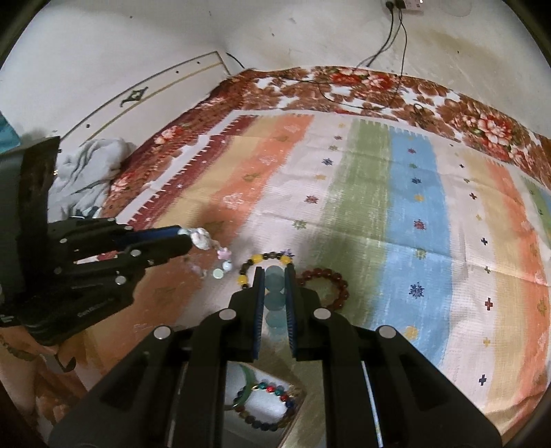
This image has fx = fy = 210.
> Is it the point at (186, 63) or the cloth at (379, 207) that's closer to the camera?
The cloth at (379, 207)
